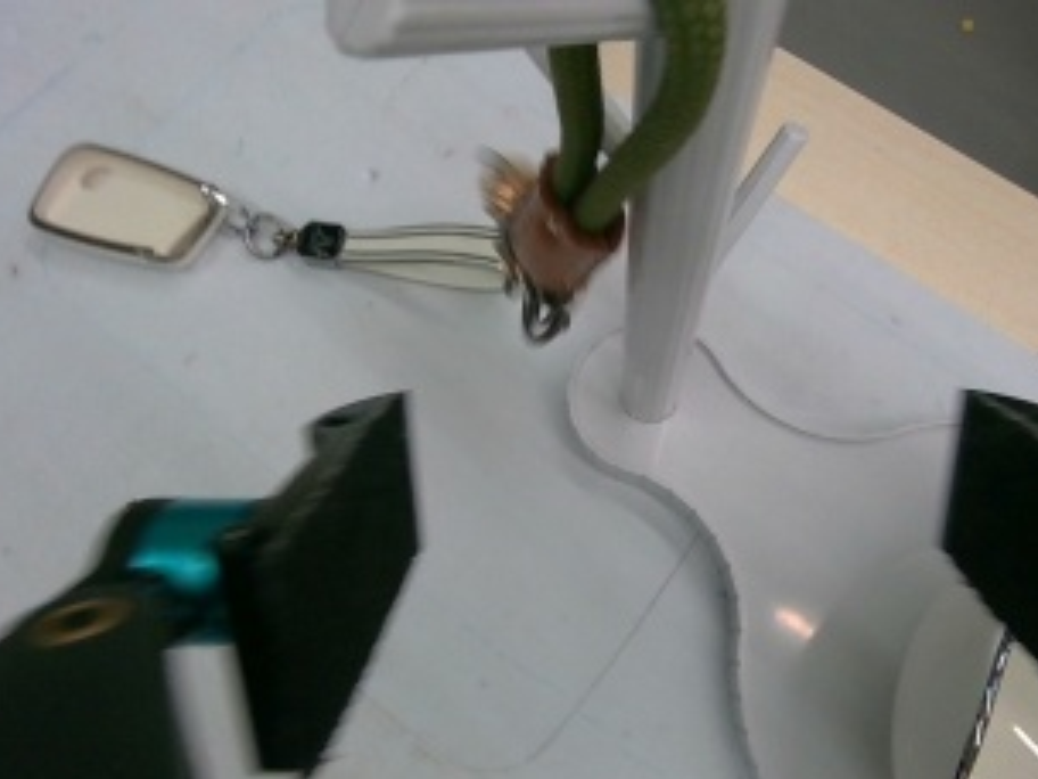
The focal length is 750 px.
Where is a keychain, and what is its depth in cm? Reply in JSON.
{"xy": [114, 203], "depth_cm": 28.8}
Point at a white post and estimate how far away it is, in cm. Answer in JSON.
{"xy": [681, 210], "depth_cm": 14.1}
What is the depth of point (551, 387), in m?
0.276
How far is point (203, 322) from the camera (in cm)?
28.4
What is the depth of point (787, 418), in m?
0.259
